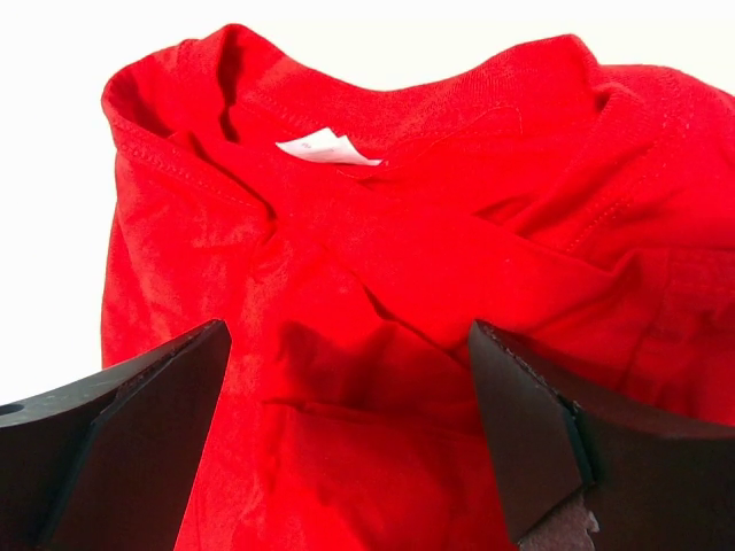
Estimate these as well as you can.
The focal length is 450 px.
Would panning the wrist camera slightly left bring the red t-shirt @ (547, 200) nearer the image centre?
Options: no | yes

no

If the red t-shirt @ (547, 200) were shoved to the left across the picture, would it head toward the middle or the edge?
Options: the edge | the middle

the middle

